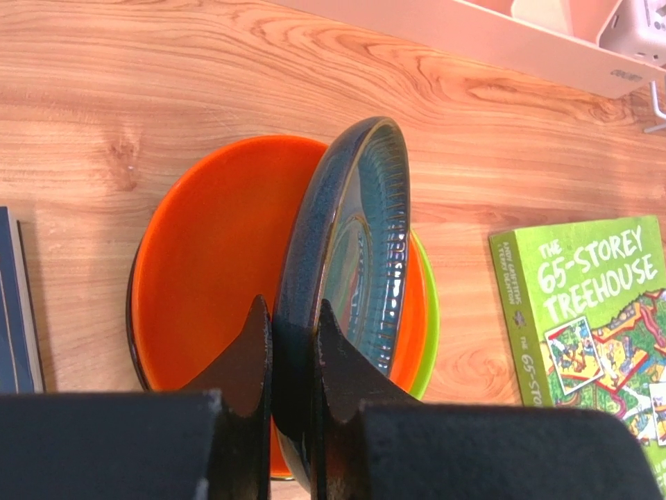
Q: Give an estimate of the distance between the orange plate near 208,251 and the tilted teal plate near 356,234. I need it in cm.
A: 6.4 cm
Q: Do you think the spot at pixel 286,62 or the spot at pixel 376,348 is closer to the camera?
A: The spot at pixel 376,348
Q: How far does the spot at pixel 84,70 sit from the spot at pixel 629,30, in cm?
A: 35.8 cm
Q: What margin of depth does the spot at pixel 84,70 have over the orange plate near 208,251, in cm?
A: 3.0 cm
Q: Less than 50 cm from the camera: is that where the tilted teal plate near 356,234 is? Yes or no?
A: Yes
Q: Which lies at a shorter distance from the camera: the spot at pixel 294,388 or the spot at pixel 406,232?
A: The spot at pixel 294,388
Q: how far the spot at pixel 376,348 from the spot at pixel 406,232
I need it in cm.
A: 5.7 cm
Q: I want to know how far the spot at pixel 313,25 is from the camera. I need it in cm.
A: 28.0 cm
